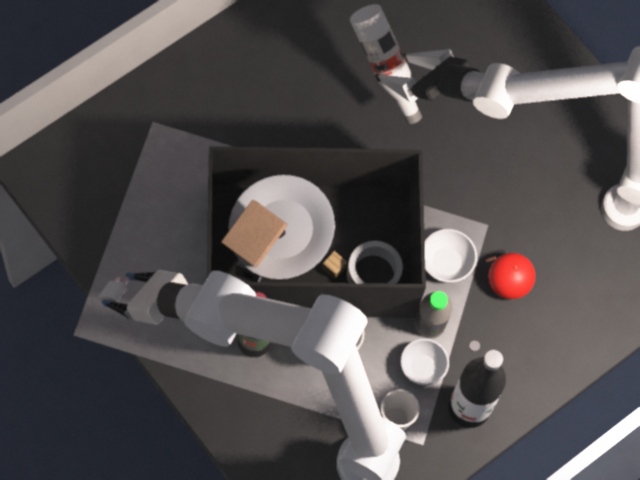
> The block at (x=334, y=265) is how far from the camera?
About 3.59 metres
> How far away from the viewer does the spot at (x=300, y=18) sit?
About 3.80 metres
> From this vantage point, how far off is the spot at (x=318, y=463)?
About 3.50 metres
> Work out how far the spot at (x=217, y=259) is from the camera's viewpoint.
About 3.62 metres
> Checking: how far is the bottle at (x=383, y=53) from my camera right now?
About 3.53 metres
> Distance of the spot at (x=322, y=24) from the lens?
About 3.80 metres
